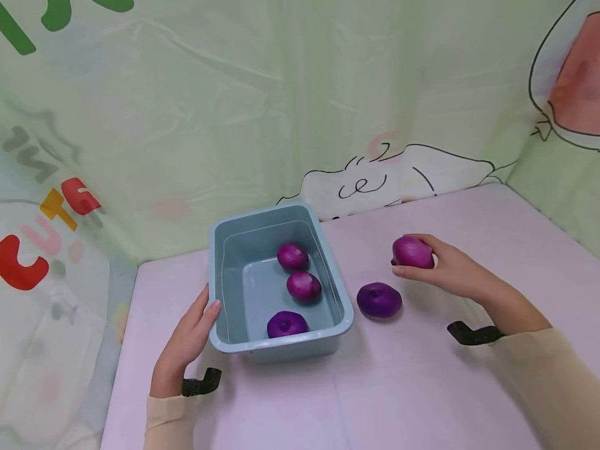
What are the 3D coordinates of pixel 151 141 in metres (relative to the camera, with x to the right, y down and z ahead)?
(-0.280, -0.178, 0.530)

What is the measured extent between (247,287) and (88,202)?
17.12 inches

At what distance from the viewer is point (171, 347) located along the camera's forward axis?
44.8cm

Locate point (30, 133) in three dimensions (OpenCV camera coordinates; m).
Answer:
(-0.496, -0.189, 0.477)

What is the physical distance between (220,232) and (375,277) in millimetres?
358

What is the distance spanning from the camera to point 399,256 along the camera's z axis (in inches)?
21.37

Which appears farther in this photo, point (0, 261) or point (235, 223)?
point (235, 223)

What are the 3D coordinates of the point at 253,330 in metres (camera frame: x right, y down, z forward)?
(-0.098, 0.250, 0.632)

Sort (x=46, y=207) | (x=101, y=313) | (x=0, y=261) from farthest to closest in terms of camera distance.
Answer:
(x=101, y=313)
(x=46, y=207)
(x=0, y=261)

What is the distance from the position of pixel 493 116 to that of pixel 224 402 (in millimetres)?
821

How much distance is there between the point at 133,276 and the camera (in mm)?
767

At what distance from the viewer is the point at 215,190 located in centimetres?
66.5

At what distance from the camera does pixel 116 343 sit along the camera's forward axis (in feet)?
2.061

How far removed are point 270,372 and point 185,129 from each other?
535 mm

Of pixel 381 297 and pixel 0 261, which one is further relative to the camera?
pixel 381 297

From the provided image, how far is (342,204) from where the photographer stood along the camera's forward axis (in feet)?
2.722

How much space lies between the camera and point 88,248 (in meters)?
0.602

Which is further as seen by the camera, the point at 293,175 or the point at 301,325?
the point at 293,175

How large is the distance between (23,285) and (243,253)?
446mm

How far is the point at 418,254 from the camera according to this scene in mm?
533

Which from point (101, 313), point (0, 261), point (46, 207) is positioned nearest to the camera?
point (0, 261)

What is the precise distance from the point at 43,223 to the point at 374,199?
75.7 centimetres

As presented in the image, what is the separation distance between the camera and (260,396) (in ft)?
1.797
